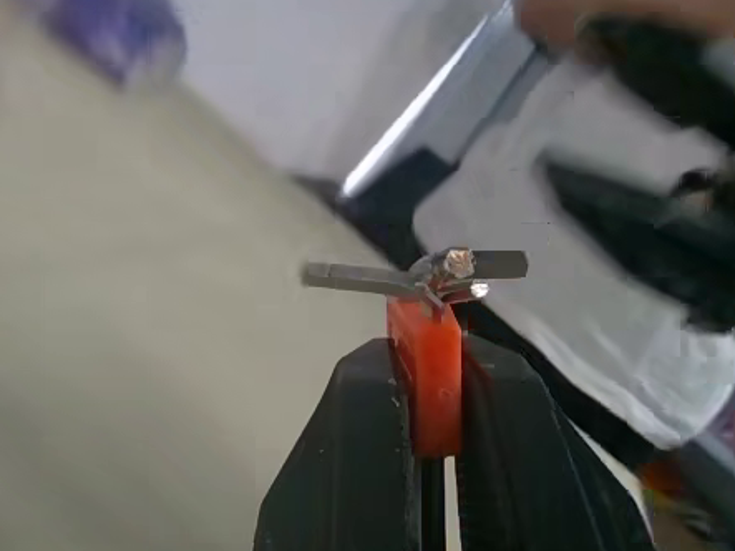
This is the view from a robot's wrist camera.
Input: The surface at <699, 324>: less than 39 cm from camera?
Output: Yep
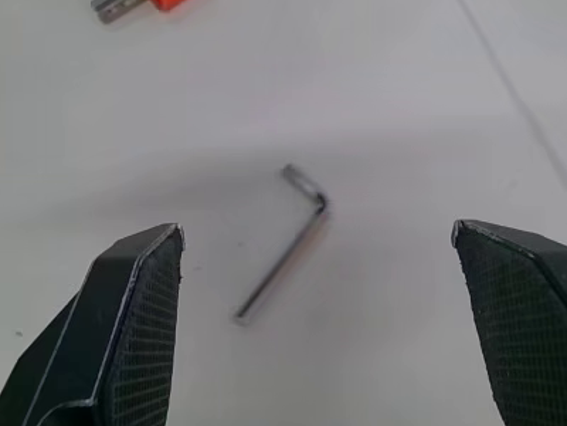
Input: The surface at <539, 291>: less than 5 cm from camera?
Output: Nope
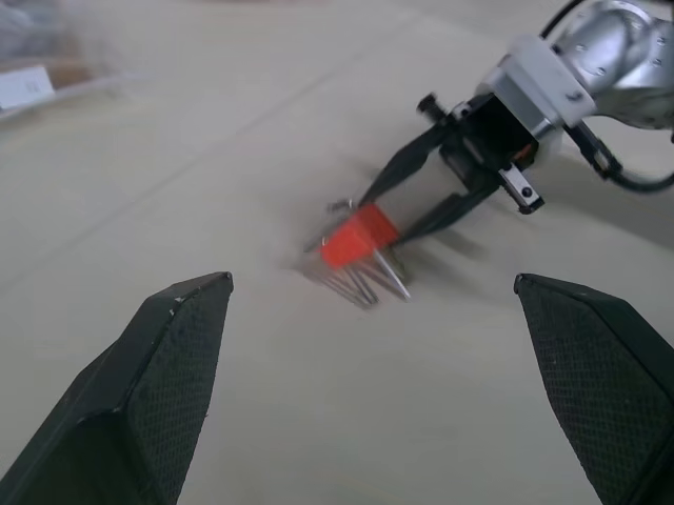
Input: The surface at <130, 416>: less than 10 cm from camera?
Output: Yep
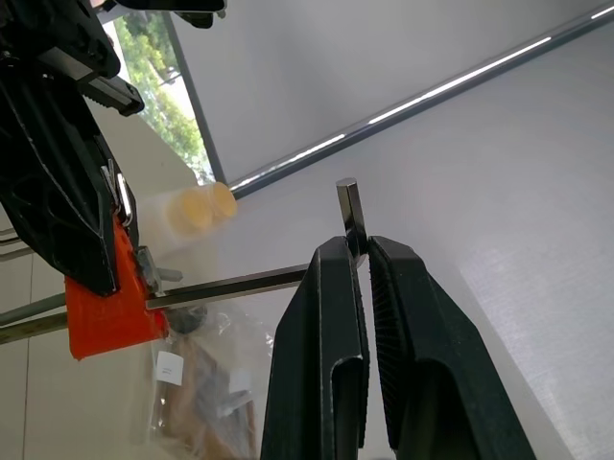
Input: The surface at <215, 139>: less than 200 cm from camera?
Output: Yep
